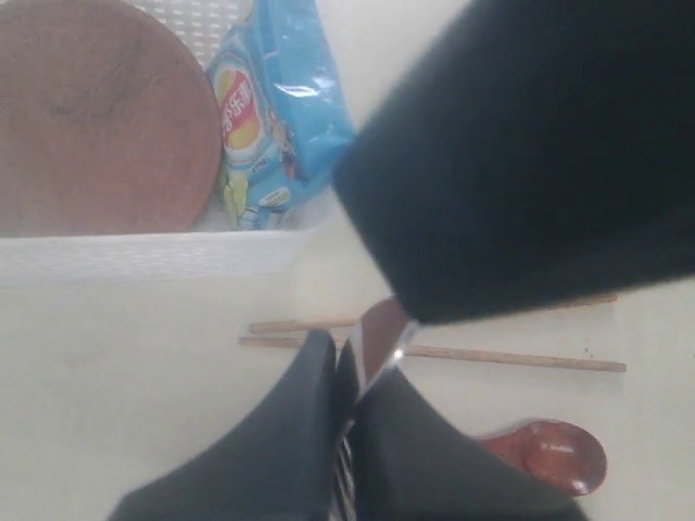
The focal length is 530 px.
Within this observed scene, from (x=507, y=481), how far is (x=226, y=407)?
0.839ft

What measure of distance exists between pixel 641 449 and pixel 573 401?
48mm

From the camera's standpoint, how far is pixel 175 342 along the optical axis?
30.2cm

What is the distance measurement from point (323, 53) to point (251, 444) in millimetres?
210

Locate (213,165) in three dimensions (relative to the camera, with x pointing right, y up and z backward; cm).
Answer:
(-7.2, 3.9, -29.1)

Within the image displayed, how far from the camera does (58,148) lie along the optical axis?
28.6 cm

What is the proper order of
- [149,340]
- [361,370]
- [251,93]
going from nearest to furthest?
[361,370] < [251,93] < [149,340]

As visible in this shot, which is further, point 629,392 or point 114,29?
point 629,392

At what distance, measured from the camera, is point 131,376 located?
0.293 metres

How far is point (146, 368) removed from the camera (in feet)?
0.969

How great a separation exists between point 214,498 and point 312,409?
0.028 m

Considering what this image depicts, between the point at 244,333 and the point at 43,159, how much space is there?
14.2 cm

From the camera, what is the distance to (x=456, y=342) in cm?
32.2

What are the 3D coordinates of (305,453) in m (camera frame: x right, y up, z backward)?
(-0.005, -0.027, -0.068)

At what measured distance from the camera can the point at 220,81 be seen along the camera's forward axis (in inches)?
10.92

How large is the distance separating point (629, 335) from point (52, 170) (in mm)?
353

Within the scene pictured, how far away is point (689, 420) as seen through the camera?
0.331 meters

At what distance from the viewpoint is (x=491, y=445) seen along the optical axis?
0.298 metres

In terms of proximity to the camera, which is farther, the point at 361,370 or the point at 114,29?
the point at 114,29

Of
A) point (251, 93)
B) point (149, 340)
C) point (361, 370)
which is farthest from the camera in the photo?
point (149, 340)

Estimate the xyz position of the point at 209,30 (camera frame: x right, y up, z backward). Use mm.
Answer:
(-79, 118, -309)

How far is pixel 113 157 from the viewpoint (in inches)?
11.41
